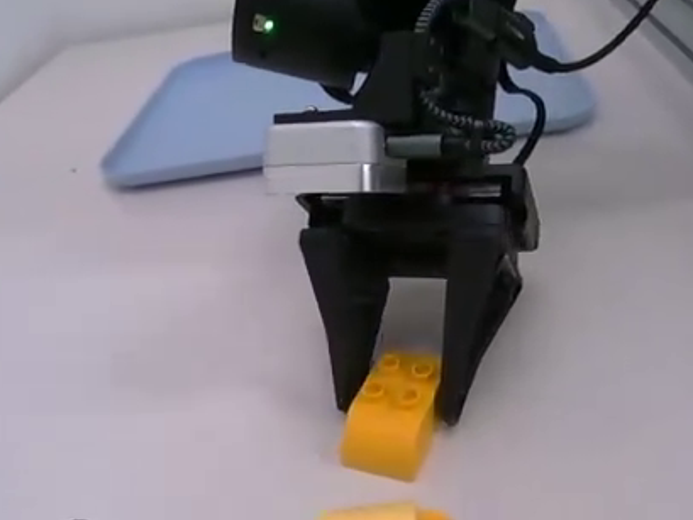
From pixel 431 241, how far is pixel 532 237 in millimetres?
51

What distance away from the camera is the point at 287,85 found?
642 millimetres

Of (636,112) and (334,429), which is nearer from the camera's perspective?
(334,429)

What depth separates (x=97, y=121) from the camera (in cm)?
66.6

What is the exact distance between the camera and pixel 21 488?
0.967ft

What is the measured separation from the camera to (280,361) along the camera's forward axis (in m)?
0.330

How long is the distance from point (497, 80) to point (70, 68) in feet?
2.196

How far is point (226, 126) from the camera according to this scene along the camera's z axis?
0.584m

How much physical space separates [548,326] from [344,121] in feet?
0.511

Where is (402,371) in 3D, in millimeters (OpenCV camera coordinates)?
(24, 48, 278)

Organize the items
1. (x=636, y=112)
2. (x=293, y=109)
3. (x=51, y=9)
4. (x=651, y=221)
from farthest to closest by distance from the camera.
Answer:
(x=51, y=9)
(x=293, y=109)
(x=636, y=112)
(x=651, y=221)

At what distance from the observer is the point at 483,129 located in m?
0.259

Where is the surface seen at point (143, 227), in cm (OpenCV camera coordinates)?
(-13.7, -2.1, 47.3)

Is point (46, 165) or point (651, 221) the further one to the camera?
point (46, 165)

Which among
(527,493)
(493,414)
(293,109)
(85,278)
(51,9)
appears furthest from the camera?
(51,9)

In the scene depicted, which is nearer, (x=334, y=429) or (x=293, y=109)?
(x=334, y=429)

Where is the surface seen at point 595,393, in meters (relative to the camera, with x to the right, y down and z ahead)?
(0.107, 0.058, 0.272)

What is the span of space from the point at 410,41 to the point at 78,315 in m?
0.264

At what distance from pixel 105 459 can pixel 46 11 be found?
0.769m

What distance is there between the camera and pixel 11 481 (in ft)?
0.981

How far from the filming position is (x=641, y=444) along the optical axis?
247 millimetres

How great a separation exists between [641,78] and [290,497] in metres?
0.453

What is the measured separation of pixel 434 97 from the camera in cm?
23.9
